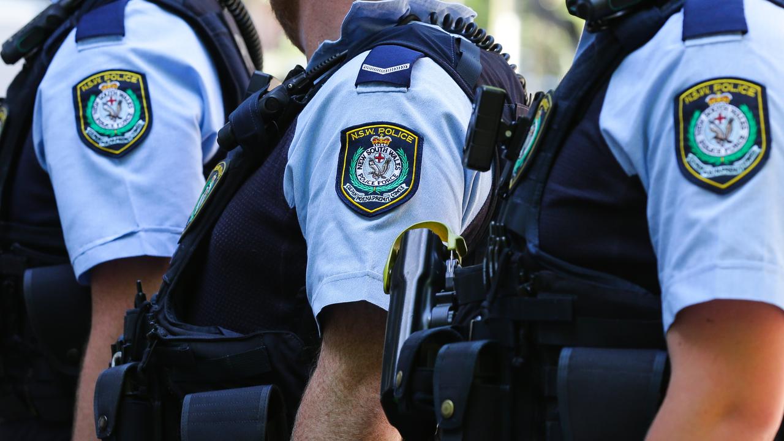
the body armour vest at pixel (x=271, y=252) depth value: 152 cm
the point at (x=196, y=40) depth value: 184 cm
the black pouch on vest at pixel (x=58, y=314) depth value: 184 cm
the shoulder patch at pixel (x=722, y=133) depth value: 116 cm
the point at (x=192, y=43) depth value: 183 cm
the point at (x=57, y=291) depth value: 184 cm
